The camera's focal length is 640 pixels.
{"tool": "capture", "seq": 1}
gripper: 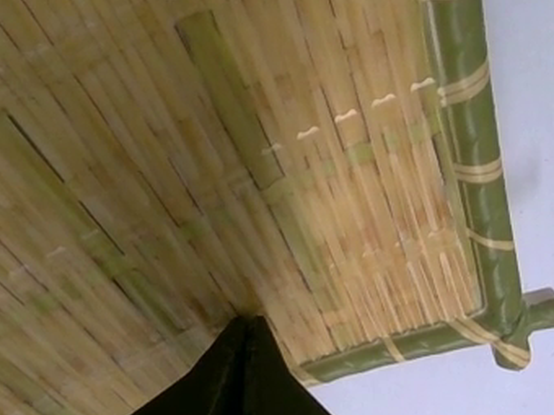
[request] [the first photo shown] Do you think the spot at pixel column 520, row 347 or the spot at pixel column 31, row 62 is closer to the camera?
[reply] the spot at pixel column 31, row 62
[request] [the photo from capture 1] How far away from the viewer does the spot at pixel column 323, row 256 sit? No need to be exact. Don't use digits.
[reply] fourteen centimetres
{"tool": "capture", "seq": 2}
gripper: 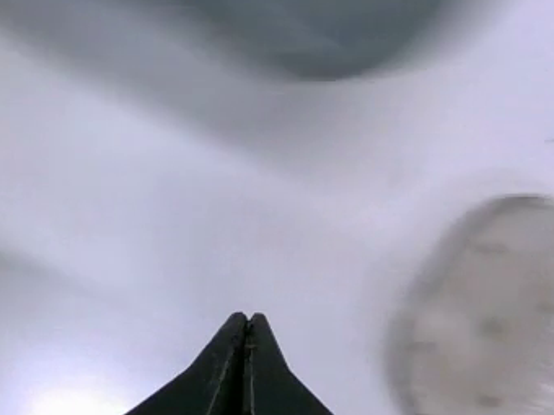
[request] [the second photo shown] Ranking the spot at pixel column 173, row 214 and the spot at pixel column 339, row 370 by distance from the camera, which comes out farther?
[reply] the spot at pixel column 339, row 370
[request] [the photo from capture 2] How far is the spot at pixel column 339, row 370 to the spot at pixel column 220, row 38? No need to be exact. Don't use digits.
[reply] seventeen centimetres
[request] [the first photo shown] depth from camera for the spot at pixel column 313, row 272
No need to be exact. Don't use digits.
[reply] fifteen centimetres
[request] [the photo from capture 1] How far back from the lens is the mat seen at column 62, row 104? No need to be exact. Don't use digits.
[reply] ten centimetres
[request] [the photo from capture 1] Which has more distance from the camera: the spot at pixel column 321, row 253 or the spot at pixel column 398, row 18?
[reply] the spot at pixel column 321, row 253
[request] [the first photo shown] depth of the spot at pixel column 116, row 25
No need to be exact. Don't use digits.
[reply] ten centimetres
